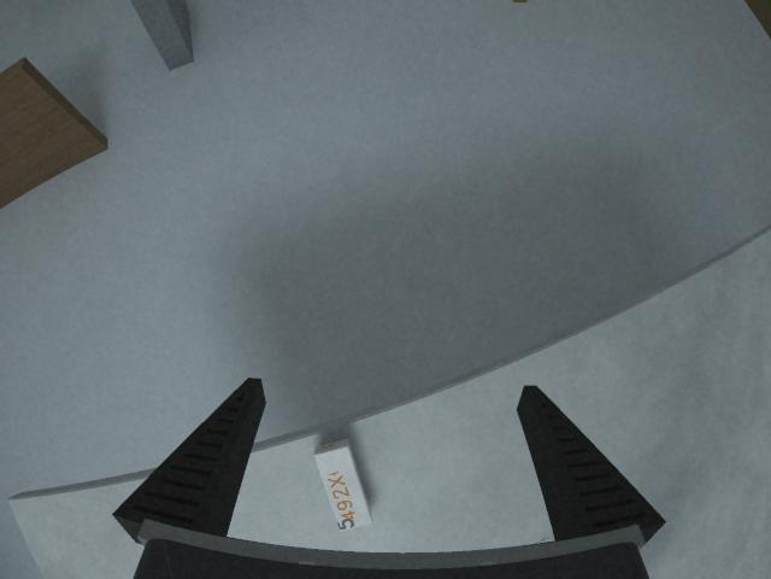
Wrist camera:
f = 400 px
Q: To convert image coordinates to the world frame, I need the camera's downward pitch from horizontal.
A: ~80 deg
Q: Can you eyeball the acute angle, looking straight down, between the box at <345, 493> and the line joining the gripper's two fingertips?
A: ~73 deg
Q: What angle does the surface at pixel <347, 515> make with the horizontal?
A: ~0 deg
